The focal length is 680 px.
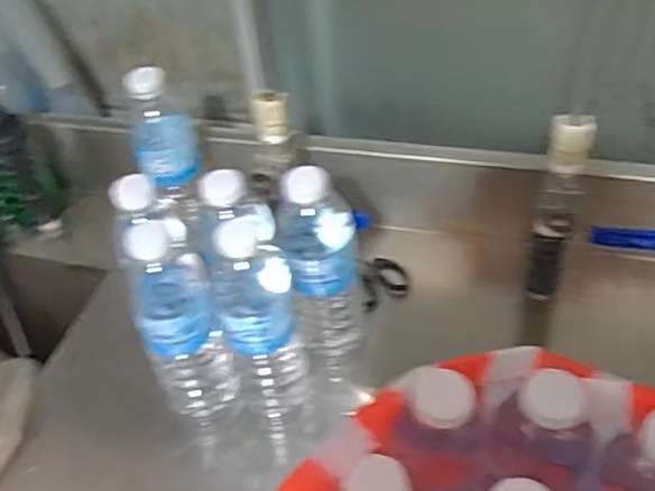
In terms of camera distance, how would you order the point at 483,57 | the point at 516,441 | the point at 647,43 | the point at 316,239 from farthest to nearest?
the point at 483,57, the point at 647,43, the point at 316,239, the point at 516,441

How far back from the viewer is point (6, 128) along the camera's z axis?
70.3cm

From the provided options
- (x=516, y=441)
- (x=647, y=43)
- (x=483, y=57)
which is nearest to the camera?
(x=516, y=441)

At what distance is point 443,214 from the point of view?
729mm

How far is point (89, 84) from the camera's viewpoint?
0.872 m

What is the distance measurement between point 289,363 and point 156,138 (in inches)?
10.04

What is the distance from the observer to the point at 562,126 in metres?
0.529

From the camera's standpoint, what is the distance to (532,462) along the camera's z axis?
380mm

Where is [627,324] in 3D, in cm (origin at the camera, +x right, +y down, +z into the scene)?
(31.7, 8.3, 72.3)

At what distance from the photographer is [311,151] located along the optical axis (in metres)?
0.702

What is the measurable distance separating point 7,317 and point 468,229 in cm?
53.8

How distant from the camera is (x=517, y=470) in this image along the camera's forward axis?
14.99 inches

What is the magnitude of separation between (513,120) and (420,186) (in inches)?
5.05

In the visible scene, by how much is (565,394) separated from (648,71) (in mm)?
439

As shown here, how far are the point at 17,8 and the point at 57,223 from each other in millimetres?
259

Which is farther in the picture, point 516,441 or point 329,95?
point 329,95

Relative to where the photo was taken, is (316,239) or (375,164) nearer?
(316,239)

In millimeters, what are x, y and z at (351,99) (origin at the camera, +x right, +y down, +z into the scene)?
(27, -163, 756)

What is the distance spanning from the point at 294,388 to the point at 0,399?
285mm

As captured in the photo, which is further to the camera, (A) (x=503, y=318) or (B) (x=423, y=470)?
(A) (x=503, y=318)

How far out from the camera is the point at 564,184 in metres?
0.556

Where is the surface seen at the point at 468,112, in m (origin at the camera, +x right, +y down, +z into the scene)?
(0.156, -0.147, 0.754)

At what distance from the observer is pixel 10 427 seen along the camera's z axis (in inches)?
23.34
